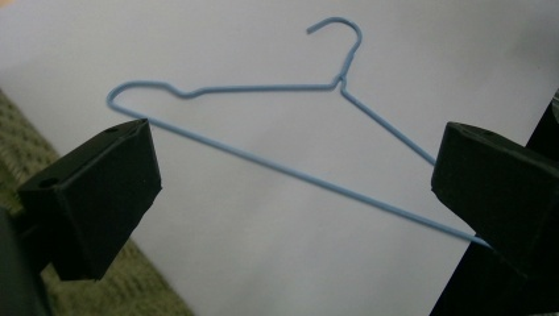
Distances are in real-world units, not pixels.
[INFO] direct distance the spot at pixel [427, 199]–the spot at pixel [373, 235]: 59 millimeters
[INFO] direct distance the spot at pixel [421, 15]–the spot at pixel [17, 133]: 428 millimeters
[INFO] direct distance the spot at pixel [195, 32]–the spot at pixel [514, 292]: 387 millimeters
